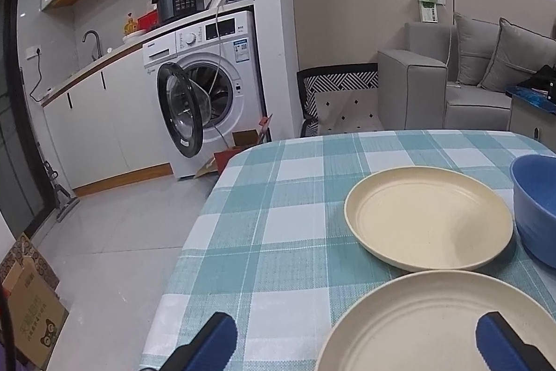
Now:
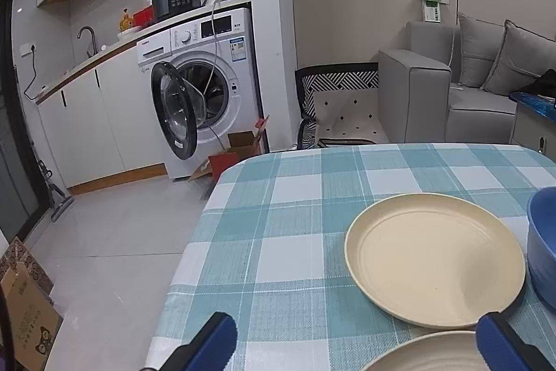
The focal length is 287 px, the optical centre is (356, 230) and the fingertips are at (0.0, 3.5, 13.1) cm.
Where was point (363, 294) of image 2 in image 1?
[362, 249]
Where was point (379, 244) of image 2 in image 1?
[377, 208]
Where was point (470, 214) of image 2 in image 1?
[462, 184]
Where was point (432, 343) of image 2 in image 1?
[424, 280]
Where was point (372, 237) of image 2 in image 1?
[370, 203]
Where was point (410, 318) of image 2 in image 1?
[405, 263]
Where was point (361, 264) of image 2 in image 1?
[360, 224]
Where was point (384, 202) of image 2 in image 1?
[380, 174]
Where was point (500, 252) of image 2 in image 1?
[489, 213]
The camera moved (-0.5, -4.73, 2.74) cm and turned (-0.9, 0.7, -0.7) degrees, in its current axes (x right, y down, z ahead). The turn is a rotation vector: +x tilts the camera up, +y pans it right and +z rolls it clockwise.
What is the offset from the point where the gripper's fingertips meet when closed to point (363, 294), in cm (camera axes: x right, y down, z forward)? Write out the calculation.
Match in image 1: (362, 249)
Lens distortion: small
With the camera's turn undone = (362, 249) rotated by (0.9, -0.7, 0.7) degrees = (358, 245)
Parallax in y = 245 - 294 = -49 px
Pixels from centre = 245 - 230 = 15 px
Depth = (focal length * move down - pixels from centre * move ahead) / parallax = (287 * (-4.73) - 15 * 2.74) / (-49) = (-1357.51 - 41.1) / (-49) = -1398.61 / (-49) = 28.5 cm
Right of the camera = (x - centre x) * depth / focal length = (363 - 356) * 28.5 / 287 = 0.7 cm
Down from the camera = (y - centre y) * depth / focal length = (294 - 230) * 28.5 / 287 = 6.4 cm
From the fingertips = (right, down, depth) - fingertips = (0.7, 6.4, 28.5) - (0.0, 3.5, 13.1) = (0.7, 2.9, 15.4) cm
Would closing now pinch that exact spot? no
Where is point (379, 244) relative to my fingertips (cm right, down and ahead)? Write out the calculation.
Match in image 1: (377, 208)
Lens distortion: small
With the camera's turn undone = (377, 208) rotated by (0.9, -0.7, 0.7) degrees = (374, 204)
Parallax in y = 204 - 244 = -40 px
Pixels from centre = 204 - 230 = -26 px
Depth = (focal length * move down - pixels from centre * move ahead) / parallax = (287 * (-4.73) - (-26) * 2.74) / (-40) = (-1357.51 - (-71.24)) / (-40) = -1286.27 / (-40) = 32.2 cm
Right of the camera = (x - centre x) * depth / focal length = (379 - 356) * 32.2 / 287 = 2.6 cm
Down from the camera = (y - centre y) * depth / focal length = (244 - 230) * 32.2 / 287 = 1.6 cm
From the fingertips = (right, down, depth) - fingertips = (2.6, 1.6, 32.2) - (0.0, 3.5, 13.1) = (2.6, -1.9, 19.1) cm
Would closing now pinch that exact spot? no
